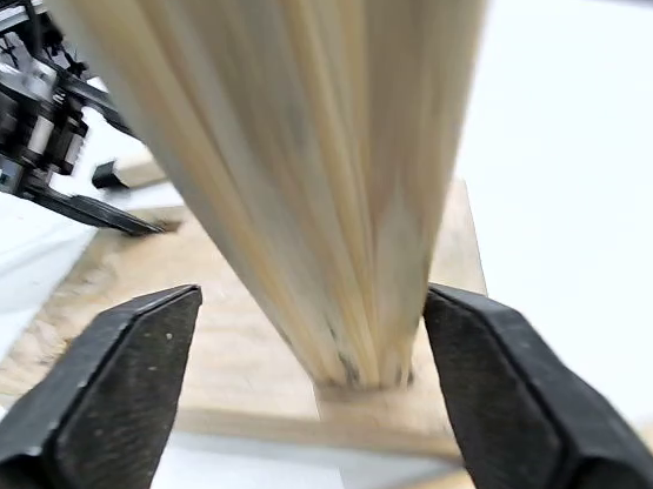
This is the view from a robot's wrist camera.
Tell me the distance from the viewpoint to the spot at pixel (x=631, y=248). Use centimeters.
17.1 cm.
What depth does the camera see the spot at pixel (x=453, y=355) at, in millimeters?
76 mm.
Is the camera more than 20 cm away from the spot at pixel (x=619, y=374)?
No.
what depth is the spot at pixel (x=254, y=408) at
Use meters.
0.149 m.
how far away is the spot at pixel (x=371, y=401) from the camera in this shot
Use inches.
5.5 in.
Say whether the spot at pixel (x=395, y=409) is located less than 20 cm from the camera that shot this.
Yes.
